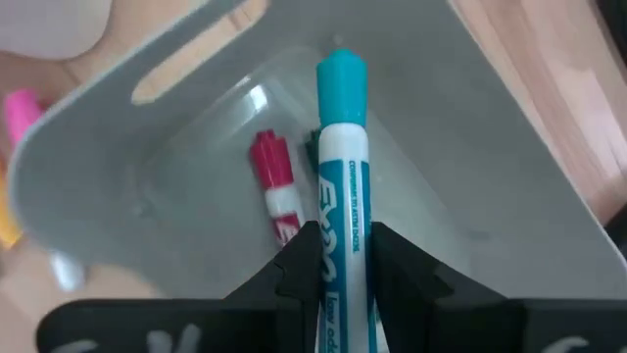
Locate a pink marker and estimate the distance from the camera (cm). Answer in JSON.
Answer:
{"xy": [274, 186], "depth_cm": 15.6}

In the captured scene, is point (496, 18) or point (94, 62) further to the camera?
point (496, 18)

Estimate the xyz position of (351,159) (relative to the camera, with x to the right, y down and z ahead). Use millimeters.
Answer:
(11, -6, 95)

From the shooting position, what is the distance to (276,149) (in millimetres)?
158

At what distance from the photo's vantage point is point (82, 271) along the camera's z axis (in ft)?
0.469

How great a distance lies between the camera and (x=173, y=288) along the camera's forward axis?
0.154 m

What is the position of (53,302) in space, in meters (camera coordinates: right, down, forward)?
(-0.117, 0.056, 0.141)

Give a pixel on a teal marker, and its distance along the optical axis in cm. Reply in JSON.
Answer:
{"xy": [342, 167], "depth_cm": 9.4}

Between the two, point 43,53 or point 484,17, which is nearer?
point 43,53

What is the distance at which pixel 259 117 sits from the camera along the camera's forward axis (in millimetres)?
165

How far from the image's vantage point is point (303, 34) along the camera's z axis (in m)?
0.170

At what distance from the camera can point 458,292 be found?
6.0cm

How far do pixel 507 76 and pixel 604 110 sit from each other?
9.1cm

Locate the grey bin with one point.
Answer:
(510, 177)

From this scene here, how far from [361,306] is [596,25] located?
0.916ft

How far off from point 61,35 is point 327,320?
16.6 centimetres

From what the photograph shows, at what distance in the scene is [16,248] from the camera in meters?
0.137

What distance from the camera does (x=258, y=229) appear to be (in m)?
0.165

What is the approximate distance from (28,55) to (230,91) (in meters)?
0.087
